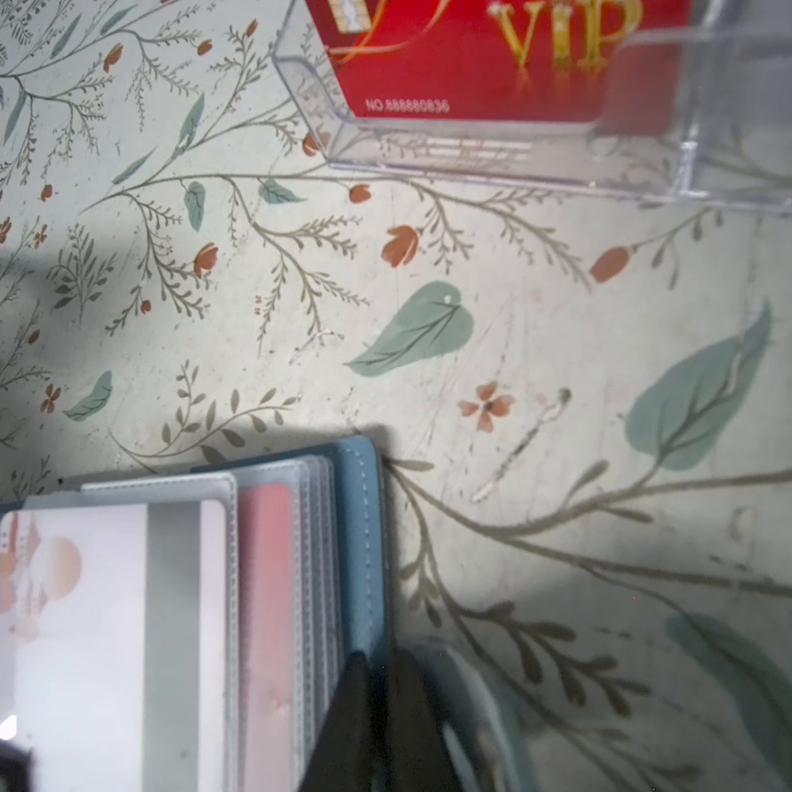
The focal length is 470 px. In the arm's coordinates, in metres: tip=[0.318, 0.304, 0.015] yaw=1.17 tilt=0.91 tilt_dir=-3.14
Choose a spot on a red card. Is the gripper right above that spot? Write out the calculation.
Red card: pixel (437, 59)
Spot straight below the gripper: (378, 679)
Error right in the image ≈ 0.026 m
Error up in the image ≈ 0.126 m
Image right, in the arm's axes = (cos(yaw), sin(yaw)) = (cos(1.17), sin(1.17)) = (0.390, 0.921)
Image up, in the arm's axes = (-sin(yaw), cos(yaw)) = (-0.921, 0.390)
Move = error right × image right + error up × image up = 0.026 × (0.390, 0.921) + 0.126 × (-0.921, 0.390) = (-0.106, 0.073) m
Target = tip + move = (0.318, 0.304) + (-0.106, 0.073) = (0.212, 0.377) m
Distance to move = √((-0.106)² + 0.073²) = 0.129 m
Lined up (within 0.02 m)? 0.129 ≥ 0.02, so no
